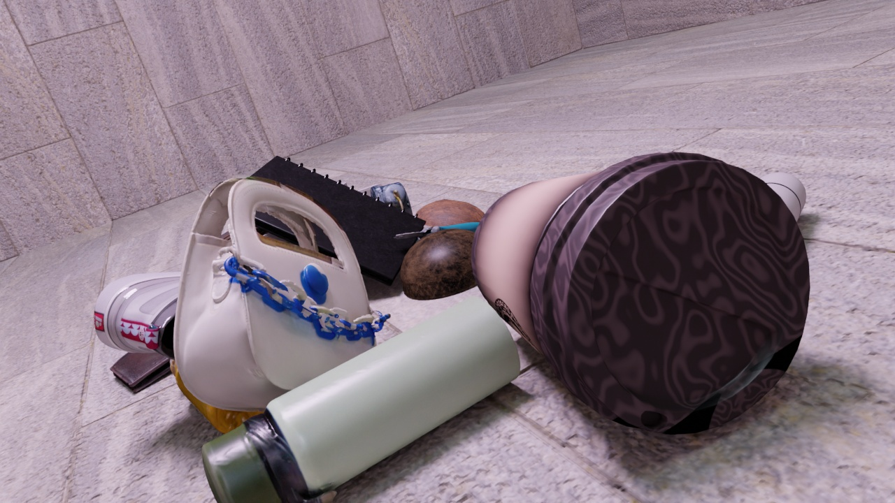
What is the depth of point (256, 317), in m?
0.504
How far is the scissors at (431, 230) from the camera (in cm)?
85.6
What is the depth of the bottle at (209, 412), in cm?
63.5
